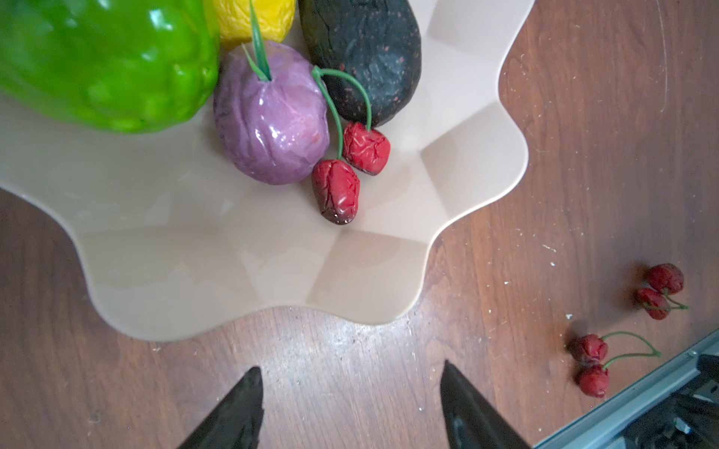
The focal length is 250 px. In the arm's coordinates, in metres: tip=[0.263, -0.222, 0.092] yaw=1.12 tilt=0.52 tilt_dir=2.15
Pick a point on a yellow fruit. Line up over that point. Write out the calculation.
Yellow fruit: pixel (273, 17)
Where the gripper would land: (318, 307)
Gap right in the image: about -0.027 m
Gap up in the image: about 0.147 m
Image right, in the arm's axes = (cos(yaw), sin(yaw)) = (cos(1.12), sin(1.12)) = (0.436, 0.900)
Image up, in the arm's axes = (-sin(yaw), cos(yaw)) = (-0.900, 0.436)
Move = gap right * image right + gap up * image up = -0.027 * (0.436, 0.900) + 0.147 * (-0.900, 0.436) = (-0.144, 0.040) m
Goal = tip + move = (0.263, -0.222) + (-0.144, 0.040) = (0.119, -0.182) m
Distance to move = sqrt((-0.144)^2 + 0.040^2) = 0.149 m
Lined up before the move (within 0.02 m)? 0.149 >= 0.02, so no
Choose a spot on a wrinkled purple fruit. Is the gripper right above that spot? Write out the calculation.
Wrinkled purple fruit: pixel (272, 116)
Where the gripper would land: (318, 307)
Gap right in the image: about -0.028 m
Gap up in the image: about 0.097 m
Image right, in the arm's axes = (cos(yaw), sin(yaw)) = (cos(1.12), sin(1.12)) = (0.436, 0.900)
Image up, in the arm's axes = (-sin(yaw), cos(yaw)) = (-0.900, 0.436)
Move = gap right * image right + gap up * image up = -0.028 * (0.436, 0.900) + 0.097 * (-0.900, 0.436) = (-0.100, 0.017) m
Goal = tip + move = (0.263, -0.222) + (-0.100, 0.017) = (0.163, -0.205) m
Distance to move = sqrt((-0.100)^2 + 0.017^2) = 0.101 m
Lined up (within 0.02 m)? 0.101 >= 0.02, so no
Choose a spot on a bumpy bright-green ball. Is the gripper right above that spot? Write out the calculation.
Bumpy bright-green ball: pixel (105, 58)
Where the gripper would land: (318, 307)
Gap right in the image: about -0.073 m
Gap up in the image: about 0.097 m
Image right, in the arm's axes = (cos(yaw), sin(yaw)) = (cos(1.12), sin(1.12)) = (0.436, 0.900)
Image up, in the arm's axes = (-sin(yaw), cos(yaw)) = (-0.900, 0.436)
Move = gap right * image right + gap up * image up = -0.073 * (0.436, 0.900) + 0.097 * (-0.900, 0.436) = (-0.119, -0.023) m
Goal = tip + move = (0.263, -0.222) + (-0.119, -0.023) = (0.144, -0.245) m
Distance to move = sqrt((-0.119)^2 + (-0.023)^2) = 0.121 m
Lined up (within 0.02 m)? 0.121 >= 0.02, so no
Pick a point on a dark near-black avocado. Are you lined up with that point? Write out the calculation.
Dark near-black avocado: pixel (365, 51)
Where the gripper would land: (318, 307)
Gap right in the image: about 0.013 m
Gap up in the image: about 0.127 m
Image right, in the arm's axes = (cos(yaw), sin(yaw)) = (cos(1.12), sin(1.12)) = (0.436, 0.900)
Image up, in the arm's axes = (-sin(yaw), cos(yaw)) = (-0.900, 0.436)
Move = gap right * image right + gap up * image up = 0.013 * (0.436, 0.900) + 0.127 * (-0.900, 0.436) = (-0.109, 0.067) m
Goal = tip + move = (0.263, -0.222) + (-0.109, 0.067) = (0.154, -0.155) m
Distance to move = sqrt((-0.109)^2 + 0.067^2) = 0.128 m
Lined up (within 0.02 m)? 0.128 >= 0.02, so no
